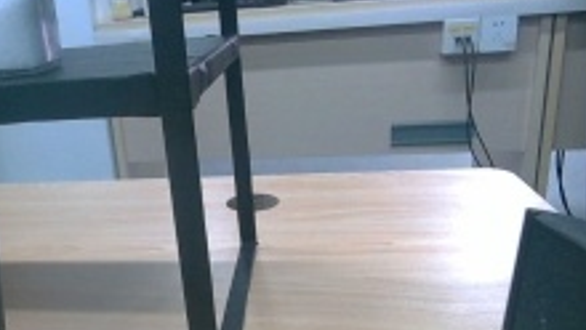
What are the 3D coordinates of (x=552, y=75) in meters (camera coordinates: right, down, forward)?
(0.649, -0.224, 1.601)

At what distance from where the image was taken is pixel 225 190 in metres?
0.601

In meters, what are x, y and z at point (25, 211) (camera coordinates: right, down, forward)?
(-0.275, 0.048, 0.561)

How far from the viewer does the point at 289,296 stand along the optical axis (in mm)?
371

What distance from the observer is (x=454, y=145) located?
1670 millimetres

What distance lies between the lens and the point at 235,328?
323mm

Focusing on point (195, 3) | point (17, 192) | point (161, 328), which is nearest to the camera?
point (161, 328)

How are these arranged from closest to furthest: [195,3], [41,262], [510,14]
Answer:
[41,262] < [510,14] < [195,3]

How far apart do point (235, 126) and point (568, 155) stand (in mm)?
1527

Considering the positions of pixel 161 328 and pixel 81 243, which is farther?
pixel 81 243

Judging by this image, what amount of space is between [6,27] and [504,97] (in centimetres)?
156.2

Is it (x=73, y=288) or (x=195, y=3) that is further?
(x=195, y=3)

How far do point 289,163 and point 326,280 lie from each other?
4.164ft

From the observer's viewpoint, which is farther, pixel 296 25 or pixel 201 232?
pixel 296 25

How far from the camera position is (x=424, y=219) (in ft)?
1.634

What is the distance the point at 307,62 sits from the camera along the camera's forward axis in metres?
1.630

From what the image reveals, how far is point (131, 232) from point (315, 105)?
1.206m

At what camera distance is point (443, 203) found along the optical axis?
21.06 inches

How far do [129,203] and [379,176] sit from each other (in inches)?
10.22

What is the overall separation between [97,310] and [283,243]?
6.20 inches

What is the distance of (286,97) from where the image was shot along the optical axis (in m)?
1.657

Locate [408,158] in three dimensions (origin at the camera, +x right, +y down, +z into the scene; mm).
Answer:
(311, -16, 1670)

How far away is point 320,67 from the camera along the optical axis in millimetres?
1632
